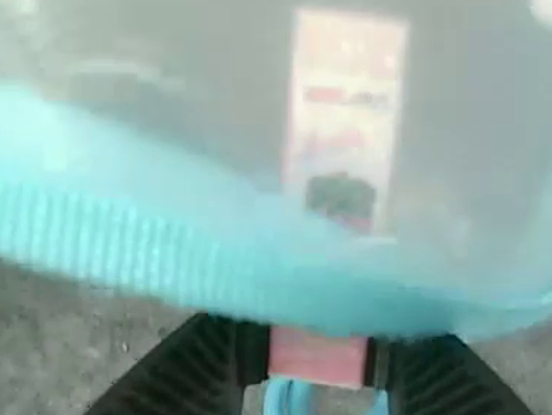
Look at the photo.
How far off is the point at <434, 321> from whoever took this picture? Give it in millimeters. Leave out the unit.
115
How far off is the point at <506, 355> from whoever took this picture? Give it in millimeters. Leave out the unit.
194
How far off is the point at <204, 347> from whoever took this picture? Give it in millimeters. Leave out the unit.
106
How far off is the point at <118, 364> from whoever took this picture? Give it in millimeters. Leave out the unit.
209
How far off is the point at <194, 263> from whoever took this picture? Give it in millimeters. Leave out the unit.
100
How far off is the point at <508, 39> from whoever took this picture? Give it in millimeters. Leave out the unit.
147
